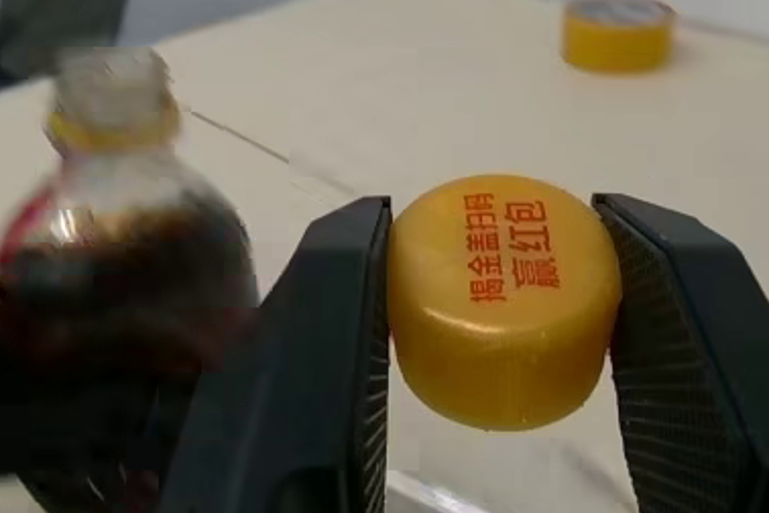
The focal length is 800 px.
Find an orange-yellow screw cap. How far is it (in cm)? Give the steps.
Location: (503, 265)
Opposite edges: (504, 176), (504, 428)
Size in pixels = 428 - 176 = 252 px
Physical size ≈ 3.0 cm
Depth = focal length * physical size / size in pixels = 800 * 3.0 / 252 = 9.5 cm
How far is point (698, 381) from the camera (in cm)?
6.6
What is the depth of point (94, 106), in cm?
19.4
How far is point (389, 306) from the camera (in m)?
0.089
